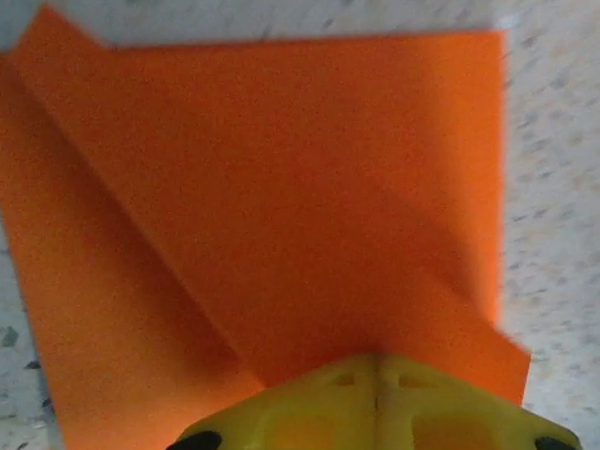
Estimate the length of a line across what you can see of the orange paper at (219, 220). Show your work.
True span: about 8.6 cm
Edge pixels: (18, 273), (500, 148)
Apparent span = sqrt((500 - 18)^2 + (273 - 148)^2) = 498 px
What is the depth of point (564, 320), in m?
0.143
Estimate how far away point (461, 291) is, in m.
0.102
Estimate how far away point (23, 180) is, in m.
0.064
